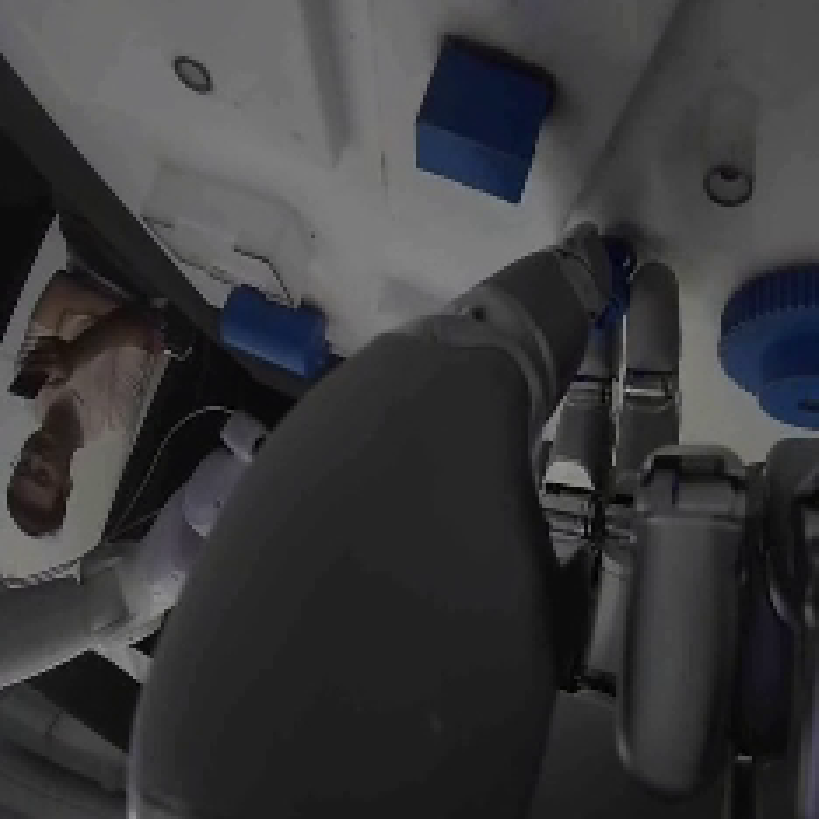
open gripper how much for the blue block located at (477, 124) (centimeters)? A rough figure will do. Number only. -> 2
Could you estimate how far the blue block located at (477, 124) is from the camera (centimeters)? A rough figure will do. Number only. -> 8
